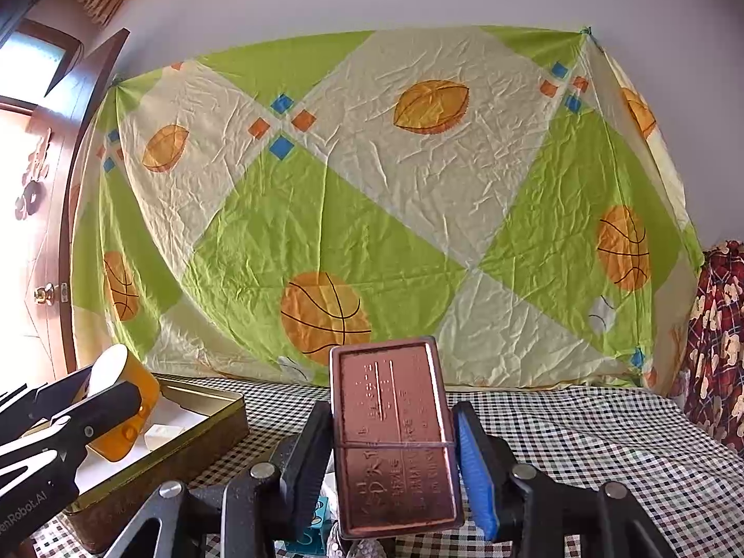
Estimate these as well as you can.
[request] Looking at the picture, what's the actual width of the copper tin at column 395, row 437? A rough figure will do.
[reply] I'd put it at 0.04 m.
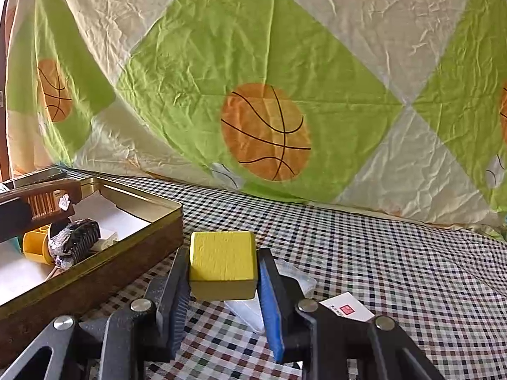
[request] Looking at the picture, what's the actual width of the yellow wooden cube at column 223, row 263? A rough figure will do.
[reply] I'd put it at 0.03 m.
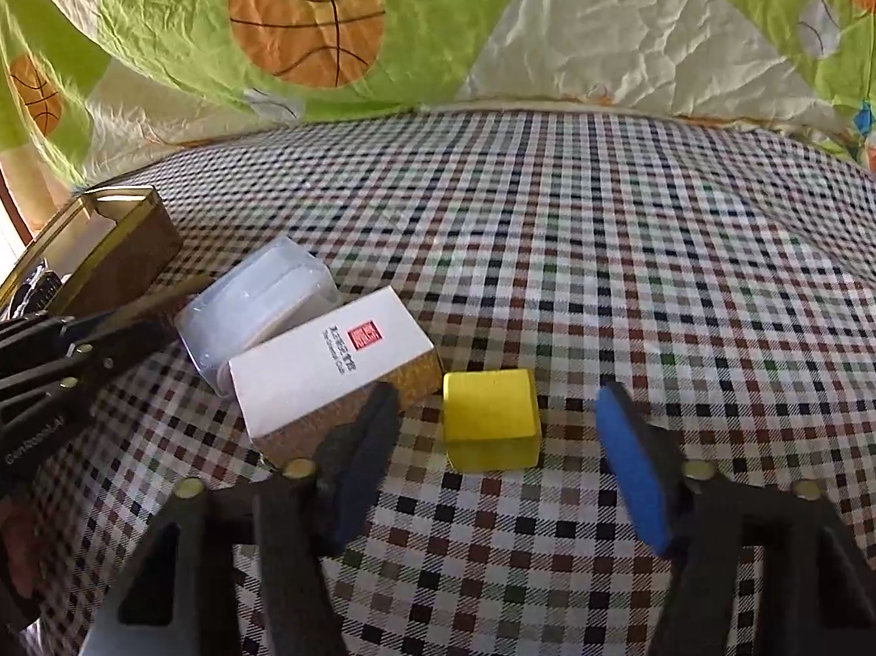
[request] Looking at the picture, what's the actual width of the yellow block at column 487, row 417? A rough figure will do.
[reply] I'd put it at 0.03 m.
